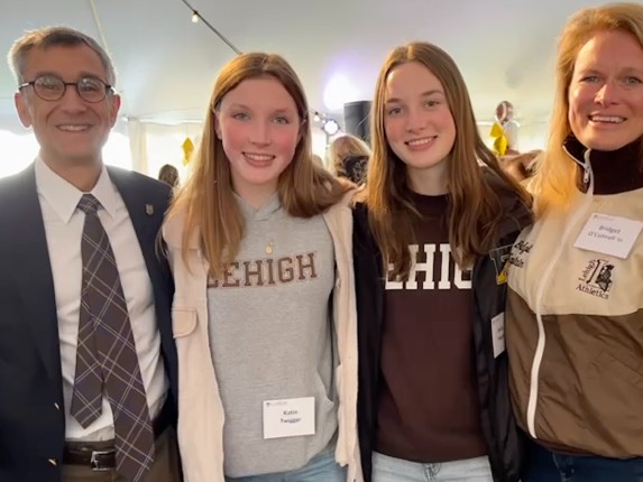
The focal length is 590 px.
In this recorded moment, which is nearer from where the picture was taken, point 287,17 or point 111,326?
point 111,326

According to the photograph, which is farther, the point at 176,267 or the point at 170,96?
the point at 170,96

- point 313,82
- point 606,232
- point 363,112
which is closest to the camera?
point 606,232

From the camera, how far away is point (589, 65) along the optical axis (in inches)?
52.3

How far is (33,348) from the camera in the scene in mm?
1297

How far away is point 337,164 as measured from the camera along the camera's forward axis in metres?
3.70

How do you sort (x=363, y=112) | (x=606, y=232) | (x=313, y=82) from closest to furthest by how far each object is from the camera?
1. (x=606, y=232)
2. (x=363, y=112)
3. (x=313, y=82)

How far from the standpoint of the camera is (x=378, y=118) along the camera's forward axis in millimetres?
1583

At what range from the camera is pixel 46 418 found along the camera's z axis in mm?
1293

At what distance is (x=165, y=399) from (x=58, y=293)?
371mm

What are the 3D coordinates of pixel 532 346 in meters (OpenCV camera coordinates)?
(0.48, 0.24, 1.34)

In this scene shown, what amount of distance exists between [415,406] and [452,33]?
529cm

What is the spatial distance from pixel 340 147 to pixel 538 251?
2.52 meters

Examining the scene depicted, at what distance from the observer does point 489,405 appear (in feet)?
4.58

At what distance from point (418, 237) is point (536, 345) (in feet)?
1.27

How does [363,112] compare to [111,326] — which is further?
[363,112]

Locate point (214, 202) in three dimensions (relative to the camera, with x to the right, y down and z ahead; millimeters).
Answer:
(-267, -97, 1484)

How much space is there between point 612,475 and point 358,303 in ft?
2.21

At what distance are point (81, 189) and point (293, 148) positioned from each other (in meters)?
0.52

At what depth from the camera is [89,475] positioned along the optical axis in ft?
4.36

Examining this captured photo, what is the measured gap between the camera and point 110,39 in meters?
5.64

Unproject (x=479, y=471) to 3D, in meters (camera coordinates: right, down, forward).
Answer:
(0.38, 0.56, 1.42)

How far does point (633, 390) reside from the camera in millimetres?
1206
